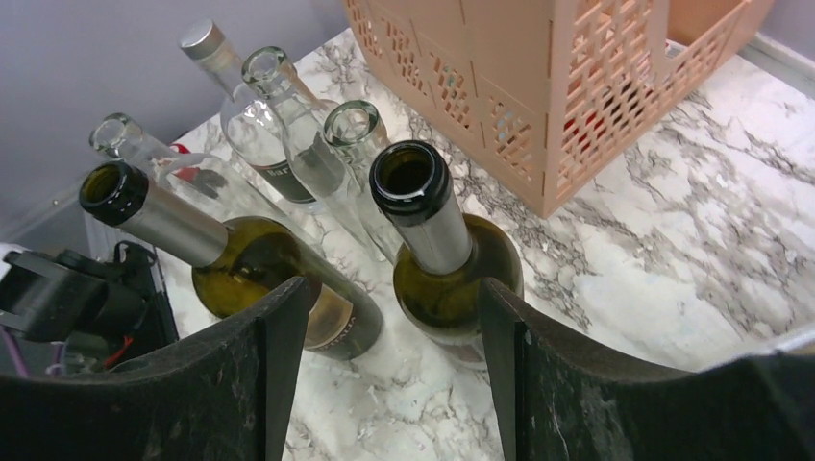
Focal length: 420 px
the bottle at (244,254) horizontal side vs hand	left
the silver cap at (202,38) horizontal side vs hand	left
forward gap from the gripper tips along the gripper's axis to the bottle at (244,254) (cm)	7.0
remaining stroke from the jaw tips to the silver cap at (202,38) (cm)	23.5
